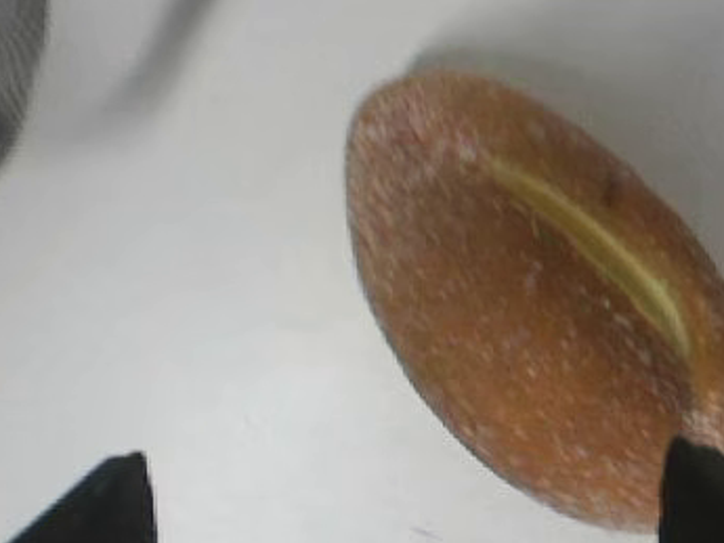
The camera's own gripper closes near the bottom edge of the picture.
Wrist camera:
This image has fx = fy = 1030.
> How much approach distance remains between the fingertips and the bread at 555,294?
Roughly 3.0 inches.
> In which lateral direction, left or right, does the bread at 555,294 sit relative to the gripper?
Right, I think.
